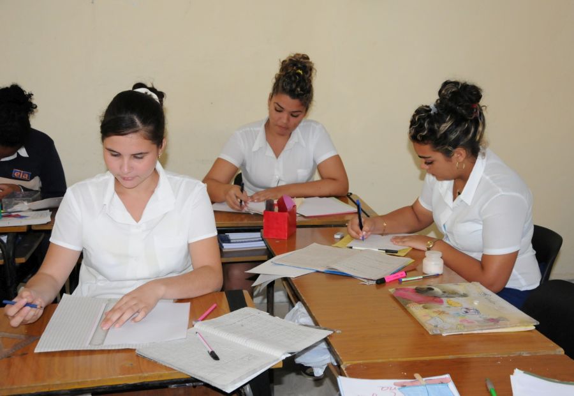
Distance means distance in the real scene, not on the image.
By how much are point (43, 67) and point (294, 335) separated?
9.51 feet

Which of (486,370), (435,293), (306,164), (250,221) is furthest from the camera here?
(306,164)

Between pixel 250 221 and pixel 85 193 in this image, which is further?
pixel 250 221

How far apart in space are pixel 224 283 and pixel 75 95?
1.69 m

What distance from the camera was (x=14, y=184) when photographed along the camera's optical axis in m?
2.90

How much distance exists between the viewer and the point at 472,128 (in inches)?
79.7

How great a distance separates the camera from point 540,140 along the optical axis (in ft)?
13.5

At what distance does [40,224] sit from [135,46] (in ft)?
4.95

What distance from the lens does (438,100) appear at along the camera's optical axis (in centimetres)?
205

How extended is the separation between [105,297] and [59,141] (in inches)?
88.7

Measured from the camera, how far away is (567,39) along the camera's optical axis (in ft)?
13.0

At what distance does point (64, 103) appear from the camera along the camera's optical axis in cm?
358

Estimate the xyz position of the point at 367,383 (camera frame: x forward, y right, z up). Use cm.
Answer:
(122, 18, -41)

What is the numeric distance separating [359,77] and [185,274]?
2565mm

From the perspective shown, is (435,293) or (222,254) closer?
(435,293)

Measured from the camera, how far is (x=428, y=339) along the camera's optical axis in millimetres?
1428

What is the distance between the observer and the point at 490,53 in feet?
12.9

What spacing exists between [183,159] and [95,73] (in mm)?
798

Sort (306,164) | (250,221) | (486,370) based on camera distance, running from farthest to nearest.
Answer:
1. (306,164)
2. (250,221)
3. (486,370)

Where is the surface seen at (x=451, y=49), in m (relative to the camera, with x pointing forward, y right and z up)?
(3.89, 1.18, 1.06)

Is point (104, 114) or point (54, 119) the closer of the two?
point (104, 114)

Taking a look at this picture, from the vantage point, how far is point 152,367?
1.26m

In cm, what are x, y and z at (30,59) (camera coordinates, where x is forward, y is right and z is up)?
(350, -165, 89)
